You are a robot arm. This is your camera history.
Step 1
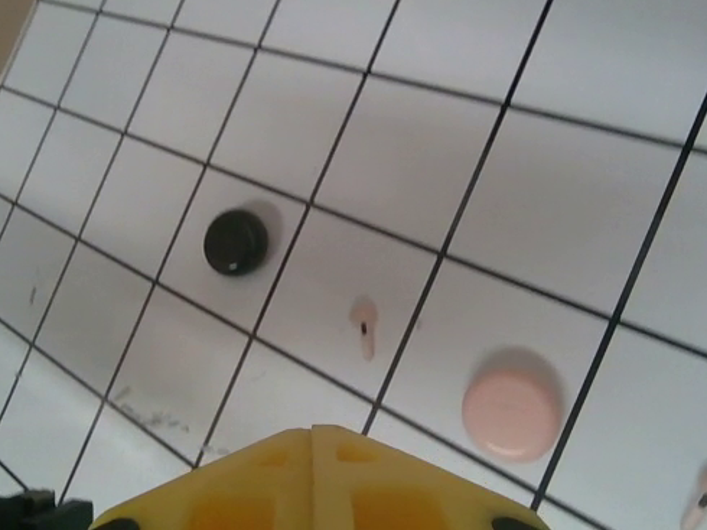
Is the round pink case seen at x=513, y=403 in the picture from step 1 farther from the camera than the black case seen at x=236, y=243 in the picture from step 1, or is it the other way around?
black case
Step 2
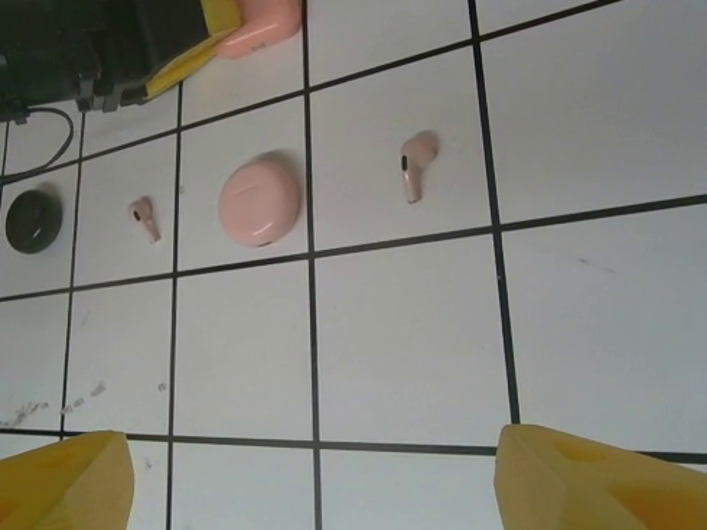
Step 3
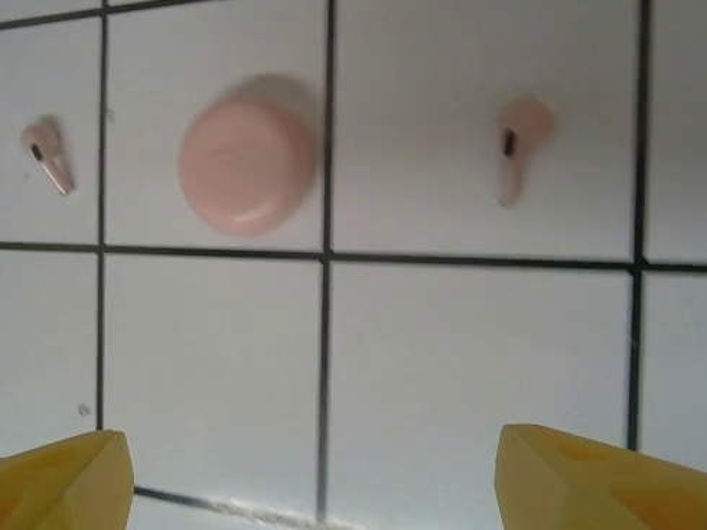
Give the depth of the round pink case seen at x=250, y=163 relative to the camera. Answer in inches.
7.7
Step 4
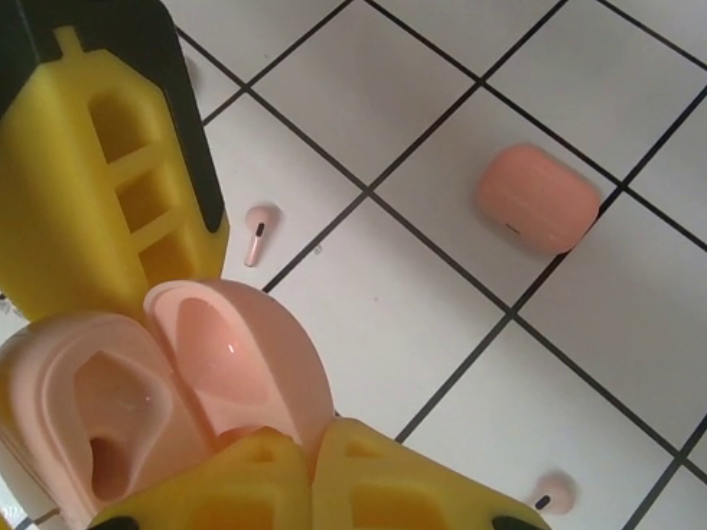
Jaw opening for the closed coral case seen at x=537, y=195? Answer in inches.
2.4
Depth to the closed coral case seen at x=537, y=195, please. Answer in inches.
11.5
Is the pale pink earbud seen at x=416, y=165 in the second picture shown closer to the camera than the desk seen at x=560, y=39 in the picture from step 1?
Yes.
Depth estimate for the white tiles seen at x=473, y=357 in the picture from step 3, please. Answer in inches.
7.5
